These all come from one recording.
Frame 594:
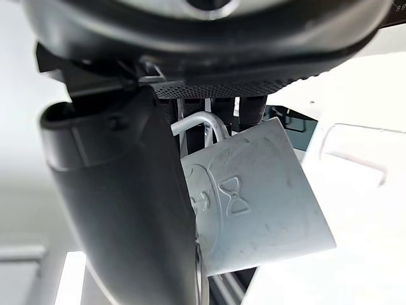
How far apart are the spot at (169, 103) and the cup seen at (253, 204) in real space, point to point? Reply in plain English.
Close to 70 millimetres.
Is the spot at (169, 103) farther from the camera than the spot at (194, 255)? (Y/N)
Y
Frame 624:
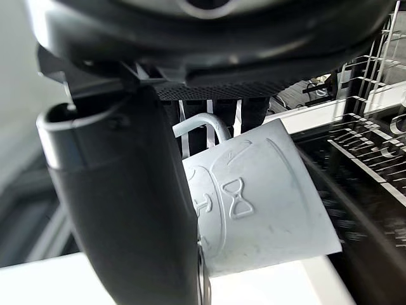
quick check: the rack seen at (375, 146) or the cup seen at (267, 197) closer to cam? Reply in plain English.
Going with the cup.
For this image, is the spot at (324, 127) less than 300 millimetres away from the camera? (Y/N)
N
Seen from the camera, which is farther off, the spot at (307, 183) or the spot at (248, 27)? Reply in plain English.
The spot at (307, 183).
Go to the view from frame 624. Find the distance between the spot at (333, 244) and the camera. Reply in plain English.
Roughly 79 millimetres from the viewpoint.
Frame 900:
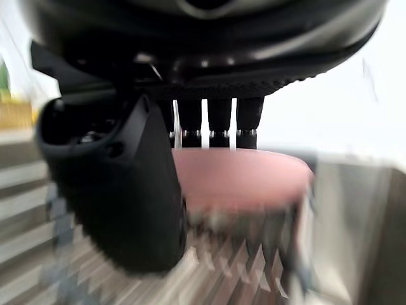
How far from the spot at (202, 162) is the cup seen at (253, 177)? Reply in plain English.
Around 23 millimetres, point to point.
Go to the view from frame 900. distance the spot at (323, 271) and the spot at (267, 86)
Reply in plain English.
Roughly 236 millimetres.
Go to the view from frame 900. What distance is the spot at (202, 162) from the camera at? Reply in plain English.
I'd estimate 83 millimetres.
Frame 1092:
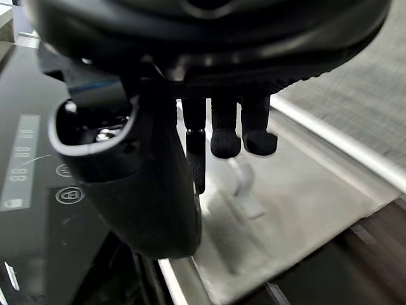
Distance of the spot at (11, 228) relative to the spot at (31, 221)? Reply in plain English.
About 11 millimetres.
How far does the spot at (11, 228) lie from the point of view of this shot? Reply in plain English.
126 millimetres or so.
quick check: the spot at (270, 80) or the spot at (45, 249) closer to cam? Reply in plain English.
Looks like the spot at (270, 80).
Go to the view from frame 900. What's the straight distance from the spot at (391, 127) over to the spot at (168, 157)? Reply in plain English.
Around 383 millimetres, point to point.
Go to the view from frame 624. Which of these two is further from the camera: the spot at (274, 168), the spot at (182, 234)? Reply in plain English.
The farther one is the spot at (274, 168).
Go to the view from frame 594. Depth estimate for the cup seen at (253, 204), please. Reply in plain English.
89 millimetres, roughly.
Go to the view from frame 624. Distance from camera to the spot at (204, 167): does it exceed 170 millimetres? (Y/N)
N
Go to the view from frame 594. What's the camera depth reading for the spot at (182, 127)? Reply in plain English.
Looks like 123 millimetres.
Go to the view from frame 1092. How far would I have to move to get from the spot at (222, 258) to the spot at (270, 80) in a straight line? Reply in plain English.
Straight line: 126 millimetres.
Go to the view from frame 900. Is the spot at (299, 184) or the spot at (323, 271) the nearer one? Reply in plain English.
The spot at (299, 184) is closer.
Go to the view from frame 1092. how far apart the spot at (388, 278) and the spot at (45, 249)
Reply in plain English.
Looks like 255 millimetres.
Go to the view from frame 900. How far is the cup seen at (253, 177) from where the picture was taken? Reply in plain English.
Looks like 82 millimetres.
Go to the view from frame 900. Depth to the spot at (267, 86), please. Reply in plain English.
Roughly 71 millimetres.
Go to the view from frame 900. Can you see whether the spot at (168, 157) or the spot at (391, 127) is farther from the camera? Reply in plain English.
The spot at (391, 127), it's more distant.
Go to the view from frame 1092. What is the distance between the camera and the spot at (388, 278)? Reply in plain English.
Depth: 150 millimetres.
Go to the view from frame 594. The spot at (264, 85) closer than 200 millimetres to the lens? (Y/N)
Y
